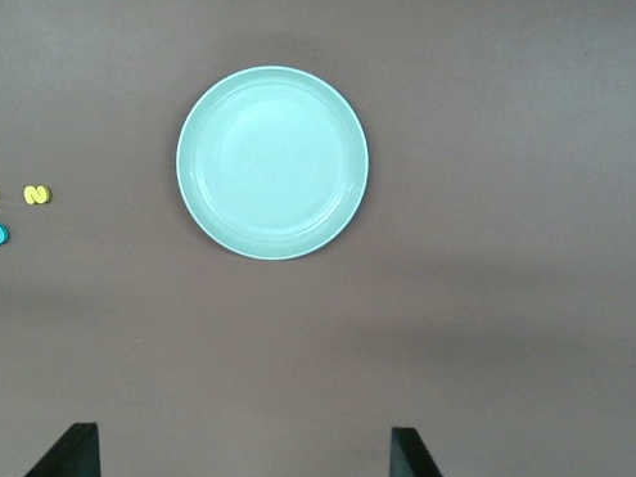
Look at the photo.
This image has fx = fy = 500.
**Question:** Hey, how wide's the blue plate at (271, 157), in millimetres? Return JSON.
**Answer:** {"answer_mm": 198}

